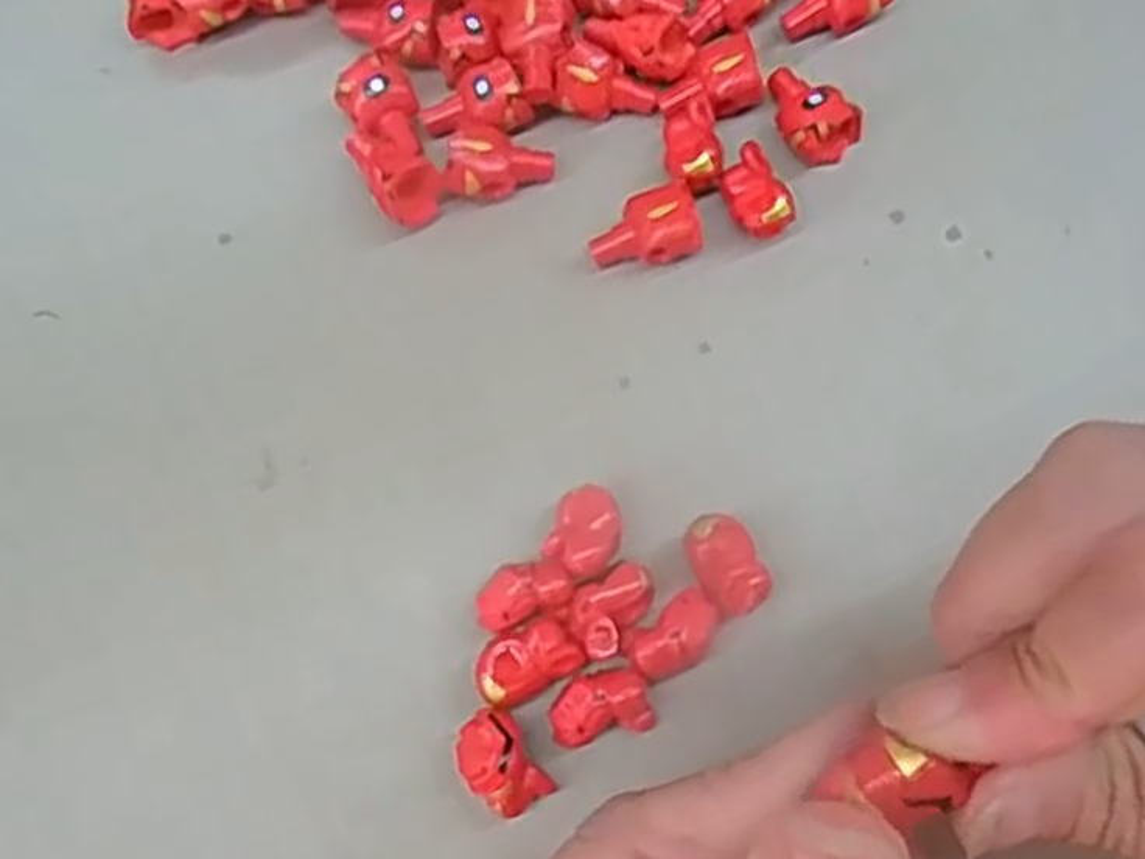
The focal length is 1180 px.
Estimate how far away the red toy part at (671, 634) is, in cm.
24.2
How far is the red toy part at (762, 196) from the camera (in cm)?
27.1
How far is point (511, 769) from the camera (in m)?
0.228
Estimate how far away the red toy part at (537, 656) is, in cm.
24.1
